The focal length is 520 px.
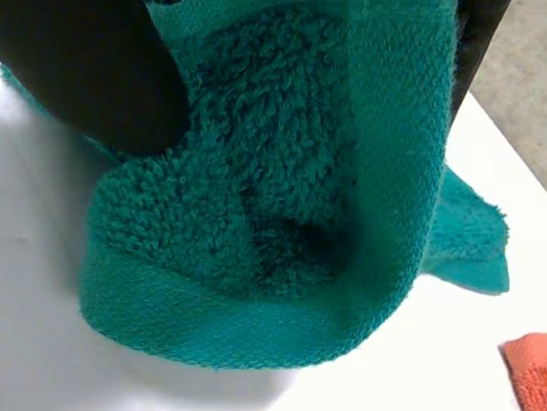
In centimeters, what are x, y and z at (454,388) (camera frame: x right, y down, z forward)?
(6.9, 7.0, 20.7)

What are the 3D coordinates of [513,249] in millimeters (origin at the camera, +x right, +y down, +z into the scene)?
(159, 29, 355)

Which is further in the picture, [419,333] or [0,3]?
[419,333]

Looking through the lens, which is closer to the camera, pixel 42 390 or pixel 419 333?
pixel 42 390

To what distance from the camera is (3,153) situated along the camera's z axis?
0.396 ft

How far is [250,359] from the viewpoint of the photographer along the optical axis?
0.336 feet

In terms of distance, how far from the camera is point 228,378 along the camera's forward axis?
0.13 metres

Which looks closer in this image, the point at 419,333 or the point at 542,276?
the point at 419,333

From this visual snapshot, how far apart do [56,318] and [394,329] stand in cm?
13.1

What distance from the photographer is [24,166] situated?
0.12 m

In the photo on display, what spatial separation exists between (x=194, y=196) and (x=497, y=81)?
0.55m

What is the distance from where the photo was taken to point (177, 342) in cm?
10.3

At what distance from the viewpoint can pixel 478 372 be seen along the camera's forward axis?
22.5cm

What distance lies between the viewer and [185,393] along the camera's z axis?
125 millimetres

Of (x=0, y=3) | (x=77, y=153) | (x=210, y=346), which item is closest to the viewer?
(x=0, y=3)

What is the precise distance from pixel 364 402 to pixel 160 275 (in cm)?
9.3

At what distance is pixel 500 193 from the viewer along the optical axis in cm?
41.8

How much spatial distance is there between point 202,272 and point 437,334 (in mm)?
145

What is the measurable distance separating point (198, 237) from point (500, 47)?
549mm

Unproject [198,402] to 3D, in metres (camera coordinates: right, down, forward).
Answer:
(-0.018, 0.048, 0.126)

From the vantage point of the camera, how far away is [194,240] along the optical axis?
4.14 inches

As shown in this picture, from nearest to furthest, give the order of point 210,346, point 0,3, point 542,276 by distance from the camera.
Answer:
point 0,3, point 210,346, point 542,276

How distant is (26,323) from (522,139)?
56.3 centimetres
